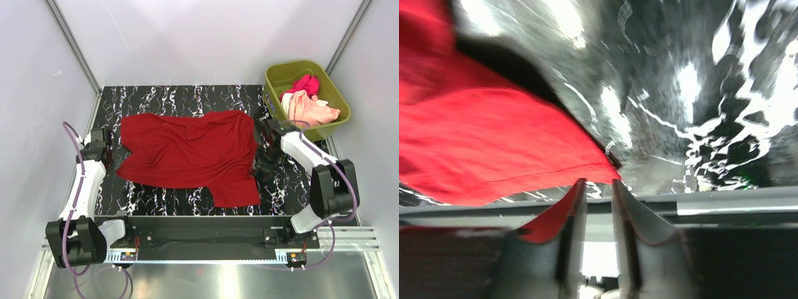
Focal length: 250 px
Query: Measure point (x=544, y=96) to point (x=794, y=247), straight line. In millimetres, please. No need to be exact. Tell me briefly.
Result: The distance is about 121 millimeters.
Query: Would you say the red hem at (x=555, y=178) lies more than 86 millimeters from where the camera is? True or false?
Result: True
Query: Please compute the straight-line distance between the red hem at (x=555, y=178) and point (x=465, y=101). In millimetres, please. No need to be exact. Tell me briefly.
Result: 96 millimeters or so.
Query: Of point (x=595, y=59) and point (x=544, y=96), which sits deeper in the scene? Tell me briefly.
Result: point (x=544, y=96)
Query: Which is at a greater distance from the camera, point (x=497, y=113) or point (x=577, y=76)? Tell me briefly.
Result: Point (x=497, y=113) is farther.
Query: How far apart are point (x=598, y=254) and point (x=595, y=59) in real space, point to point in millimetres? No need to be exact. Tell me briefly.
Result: About 431 millimeters apart.
